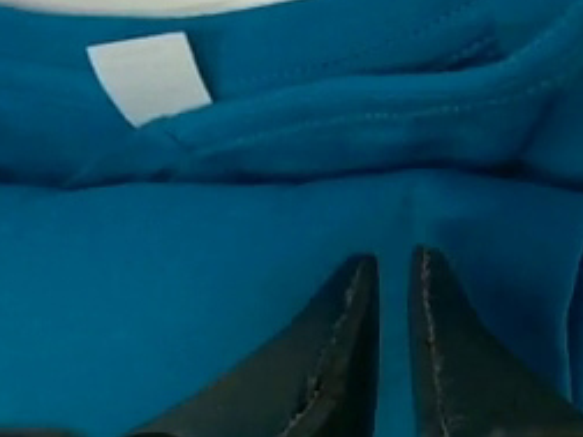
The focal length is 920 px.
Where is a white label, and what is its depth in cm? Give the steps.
Pixel: (151, 79)
Opposite edges: (138, 39), (162, 116)
Apparent size = sqrt((162 - 138)^2 + (116 - 39)^2) = 81 px
Physical size ≈ 1.8 cm
Depth = focal length * physical size / apparent size = 920 * 1.8 / 81 = 20.4 cm
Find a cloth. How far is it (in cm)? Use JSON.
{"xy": [21, 260], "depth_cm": 19.3}
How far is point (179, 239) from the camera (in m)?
0.181
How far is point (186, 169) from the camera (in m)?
0.200
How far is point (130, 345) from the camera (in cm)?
17.8
